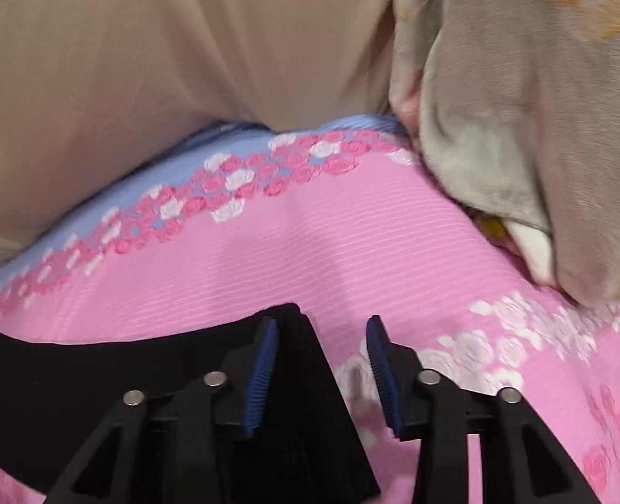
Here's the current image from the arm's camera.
Could you estimate how much farther point (365, 42) is from the camera than the spot at (523, 133) in cm? Tell me briefly. It's 11.5 cm deeper.
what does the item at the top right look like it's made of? It looks like a soft, fuzzy plush fabric.
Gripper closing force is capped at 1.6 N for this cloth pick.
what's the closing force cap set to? 1.6 N
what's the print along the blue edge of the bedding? It's a band of small pink and white flowers.
What is the distance between the camera and point (475, 407) in cm? Tell me briefly. It's roughly 6.5 cm from the lens.
how far the spot at (523, 133) from point (178, 288)
(Unit: cm) Tell me briefly. About 32.7 cm.
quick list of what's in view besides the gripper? floral bedding, black cloth, beige fabric, fuzzy greyish fabric
